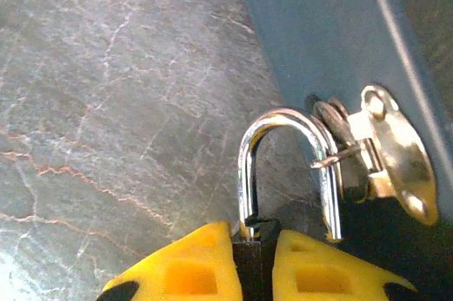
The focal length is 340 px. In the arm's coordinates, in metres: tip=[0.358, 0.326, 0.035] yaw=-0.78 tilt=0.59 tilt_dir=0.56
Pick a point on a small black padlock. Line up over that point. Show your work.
Small black padlock: at (255, 276)
Going straight down, the gripper lands at: (253, 232)
Offset right in the picture ~ -0.006 m
Offset up in the picture ~ 0.000 m
Picture right, in the arm's axes = (cos(yaw), sin(yaw)) = (cos(-0.78), sin(-0.78)) = (0.711, -0.703)
Picture up, in the arm's axes = (-sin(yaw), cos(yaw)) = (0.703, 0.711)
Move = offset right * picture right + offset up * picture up = -0.006 * (0.711, -0.703) + 0.000 * (0.703, 0.711) = (-0.004, 0.004) m
Target = tip + move = (0.358, 0.326) + (-0.004, 0.004) = (0.354, 0.330) m
Length of the move = sqrt((-0.004)**2 + 0.004**2) = 0.006 m
Lined up already (within 0.02 m)? 0.006 < 0.02, so yes
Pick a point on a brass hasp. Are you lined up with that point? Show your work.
Brass hasp: at (397, 162)
Going straight down, the gripper lands at: (253, 232)
Offset right in the picture ~ 0.019 m
Offset up in the picture ~ 0.023 m
Picture right, in the arm's axes = (cos(yaw), sin(yaw)) = (cos(-0.78), sin(-0.78)) = (0.711, -0.703)
Picture up, in the arm's axes = (-sin(yaw), cos(yaw)) = (0.703, 0.711)
Move = offset right * picture right + offset up * picture up = 0.019 * (0.711, -0.703) + 0.023 * (0.703, 0.711) = (0.030, 0.003) m
Target = tip + move = (0.358, 0.326) + (0.030, 0.003) = (0.388, 0.329) m
Length of the move = sqrt(0.030**2 + 0.003**2) = 0.030 m
Lined up (within 0.02 m)? 0.030 >= 0.02, so no
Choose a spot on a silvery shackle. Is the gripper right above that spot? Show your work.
Silvery shackle: at (279, 118)
Going straight down, the gripper lands at: (253, 232)
Offset right in the picture ~ 0.002 m
Offset up in the picture ~ 0.033 m
Picture right, in the arm's axes = (cos(yaw), sin(yaw)) = (cos(-0.78), sin(-0.78)) = (0.711, -0.703)
Picture up, in the arm's axes = (-sin(yaw), cos(yaw)) = (0.703, 0.711)
Move = offset right * picture right + offset up * picture up = 0.002 * (0.711, -0.703) + 0.033 * (0.703, 0.711) = (0.025, 0.022) m
Target = tip + move = (0.358, 0.326) + (0.025, 0.022) = (0.383, 0.348) m
Length of the move = sqrt(0.025**2 + 0.022**2) = 0.033 m
Lined up (within 0.02 m)? 0.033 >= 0.02, so no
